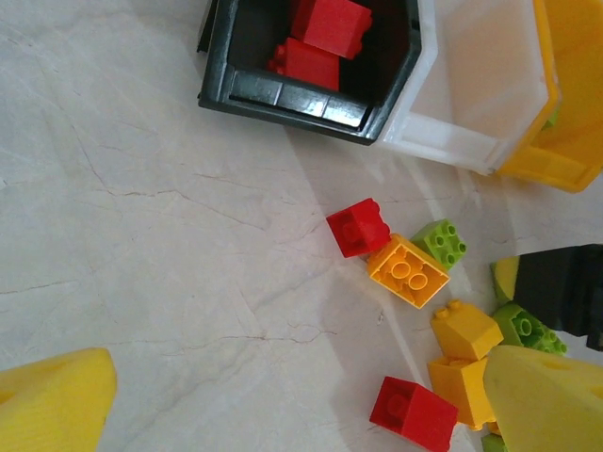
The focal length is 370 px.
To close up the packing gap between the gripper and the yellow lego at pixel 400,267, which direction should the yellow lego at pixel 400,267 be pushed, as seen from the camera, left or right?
left
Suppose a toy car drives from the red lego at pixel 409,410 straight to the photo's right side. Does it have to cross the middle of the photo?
no
